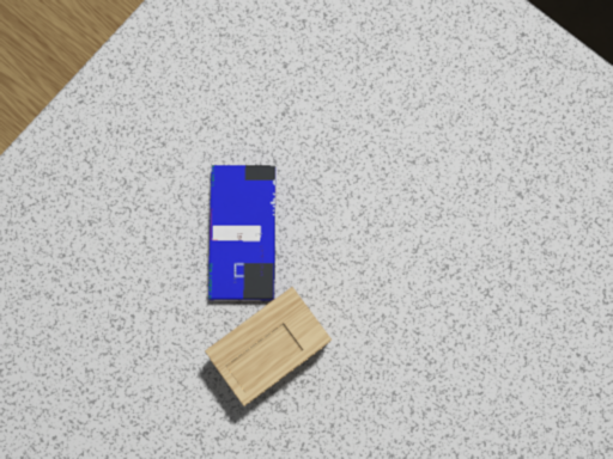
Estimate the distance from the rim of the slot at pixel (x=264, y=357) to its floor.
5 mm.
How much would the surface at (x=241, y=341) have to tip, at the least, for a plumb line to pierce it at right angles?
0°.
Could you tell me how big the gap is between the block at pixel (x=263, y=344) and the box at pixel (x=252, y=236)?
5 mm.
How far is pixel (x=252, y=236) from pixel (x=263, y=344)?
101 mm.
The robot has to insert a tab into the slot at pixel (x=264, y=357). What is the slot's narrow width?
24 mm.
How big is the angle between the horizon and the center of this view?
80°.
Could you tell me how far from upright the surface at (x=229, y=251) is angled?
90°.
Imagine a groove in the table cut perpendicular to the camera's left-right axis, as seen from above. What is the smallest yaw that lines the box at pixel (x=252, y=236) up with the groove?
3°.
